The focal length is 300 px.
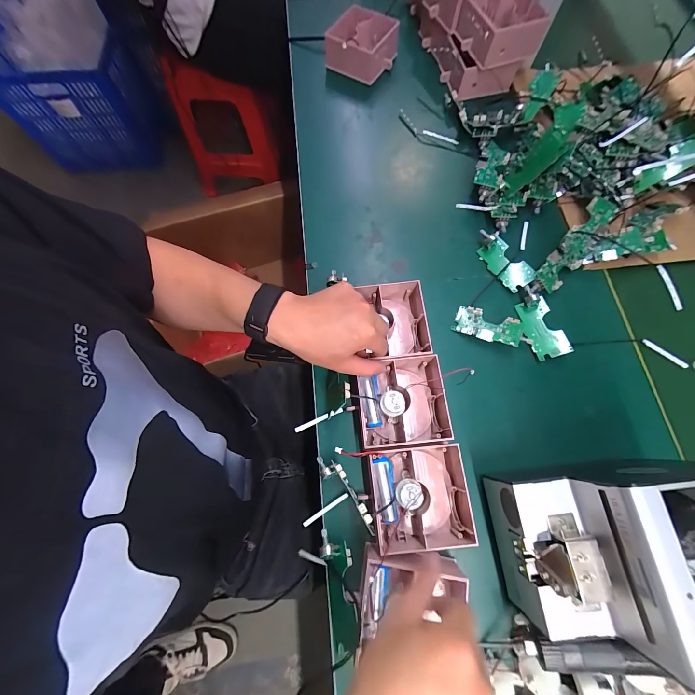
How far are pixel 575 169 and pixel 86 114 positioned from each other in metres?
1.68

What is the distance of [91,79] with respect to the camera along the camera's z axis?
1.11 metres

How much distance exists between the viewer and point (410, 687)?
0.610 ft

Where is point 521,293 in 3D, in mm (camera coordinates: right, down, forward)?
(246, -76, 429)

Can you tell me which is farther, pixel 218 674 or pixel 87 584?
pixel 218 674

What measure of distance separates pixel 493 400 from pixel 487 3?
63.0 centimetres

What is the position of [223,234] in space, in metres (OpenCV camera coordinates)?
(-0.387, -0.351, 0.947)

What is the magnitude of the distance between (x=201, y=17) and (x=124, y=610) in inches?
51.30

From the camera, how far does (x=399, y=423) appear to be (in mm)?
378

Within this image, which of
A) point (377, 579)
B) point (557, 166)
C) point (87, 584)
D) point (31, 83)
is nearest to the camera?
point (87, 584)

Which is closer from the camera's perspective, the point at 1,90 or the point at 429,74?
the point at 429,74

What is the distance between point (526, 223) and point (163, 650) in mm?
1340

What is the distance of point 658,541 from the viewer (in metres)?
0.22

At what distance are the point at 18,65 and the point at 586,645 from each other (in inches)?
81.57

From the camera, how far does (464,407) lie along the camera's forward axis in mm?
446

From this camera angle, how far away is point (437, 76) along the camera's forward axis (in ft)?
1.85

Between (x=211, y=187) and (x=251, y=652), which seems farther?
(x=211, y=187)

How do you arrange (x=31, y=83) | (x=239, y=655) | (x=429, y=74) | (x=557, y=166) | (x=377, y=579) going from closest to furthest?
(x=377, y=579)
(x=557, y=166)
(x=429, y=74)
(x=239, y=655)
(x=31, y=83)

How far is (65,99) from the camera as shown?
1.14 m

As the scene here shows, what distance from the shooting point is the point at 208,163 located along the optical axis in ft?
4.11

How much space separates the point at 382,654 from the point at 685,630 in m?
0.20

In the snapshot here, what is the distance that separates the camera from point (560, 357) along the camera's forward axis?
391mm

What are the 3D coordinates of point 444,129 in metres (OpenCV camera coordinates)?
(0.170, -0.381, 0.532)
